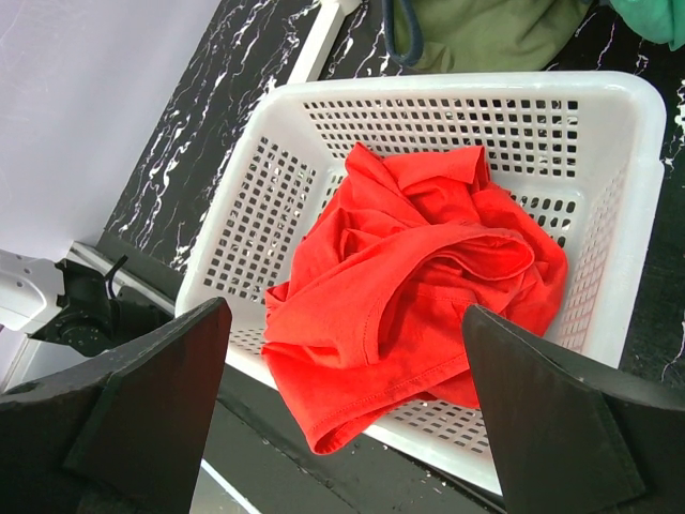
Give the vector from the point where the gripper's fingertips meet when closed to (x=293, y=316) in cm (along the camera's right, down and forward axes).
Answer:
(-3.5, 1.9, 14.5)

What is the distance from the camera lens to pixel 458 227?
0.30 metres

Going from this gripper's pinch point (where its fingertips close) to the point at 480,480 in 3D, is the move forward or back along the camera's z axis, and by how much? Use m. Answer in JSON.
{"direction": "forward", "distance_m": 0.078}

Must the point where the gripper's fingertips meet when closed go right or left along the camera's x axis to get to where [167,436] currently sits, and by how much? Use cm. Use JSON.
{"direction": "left", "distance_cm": 4.2}

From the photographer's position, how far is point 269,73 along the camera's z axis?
61.1cm

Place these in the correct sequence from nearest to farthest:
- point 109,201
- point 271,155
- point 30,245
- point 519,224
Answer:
point 519,224, point 271,155, point 30,245, point 109,201

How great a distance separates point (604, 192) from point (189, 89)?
0.66 m

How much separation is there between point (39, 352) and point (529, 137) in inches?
31.28

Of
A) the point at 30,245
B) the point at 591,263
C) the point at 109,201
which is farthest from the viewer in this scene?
the point at 109,201

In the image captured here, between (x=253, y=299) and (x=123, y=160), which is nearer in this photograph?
(x=253, y=299)

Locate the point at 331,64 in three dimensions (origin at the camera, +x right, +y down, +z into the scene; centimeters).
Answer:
(-2.0, -25.9, 54.9)

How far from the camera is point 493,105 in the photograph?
315 mm

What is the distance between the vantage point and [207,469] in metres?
0.45

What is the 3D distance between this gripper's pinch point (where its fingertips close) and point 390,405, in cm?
14.4

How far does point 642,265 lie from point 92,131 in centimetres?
79.6

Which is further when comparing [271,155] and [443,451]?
[271,155]

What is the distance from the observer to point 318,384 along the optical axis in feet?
0.96

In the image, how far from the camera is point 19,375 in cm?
68.9

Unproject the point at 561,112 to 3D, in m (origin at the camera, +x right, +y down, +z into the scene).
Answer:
(0.151, -0.105, 0.293)

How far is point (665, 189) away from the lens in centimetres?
32.0

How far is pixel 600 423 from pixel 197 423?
0.332 ft

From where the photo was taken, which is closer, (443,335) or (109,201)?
(443,335)

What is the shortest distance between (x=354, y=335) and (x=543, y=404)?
186 millimetres

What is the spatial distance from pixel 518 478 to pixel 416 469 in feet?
0.90

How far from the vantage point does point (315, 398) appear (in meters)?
0.28

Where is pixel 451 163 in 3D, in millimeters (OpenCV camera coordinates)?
(85, -80, 339)

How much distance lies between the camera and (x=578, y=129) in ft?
0.97
